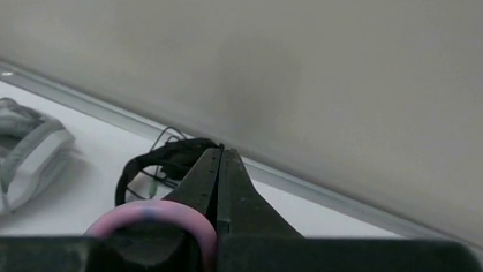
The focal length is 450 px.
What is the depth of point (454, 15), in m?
0.487
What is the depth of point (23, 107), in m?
0.646
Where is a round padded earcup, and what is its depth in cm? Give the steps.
Position in the image: (47, 127)
Edges: (0, 179), (54, 120)
Apparent size = √((54 - 0)² + (179 - 120)²) = 80 px
True size ≈ 10.2 cm
Depth = focal length × true size / apparent size = 450 × 10.2 / 80 = 57.4 cm
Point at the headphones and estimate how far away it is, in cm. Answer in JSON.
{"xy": [27, 143], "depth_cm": 58.9}
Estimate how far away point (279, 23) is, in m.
0.581
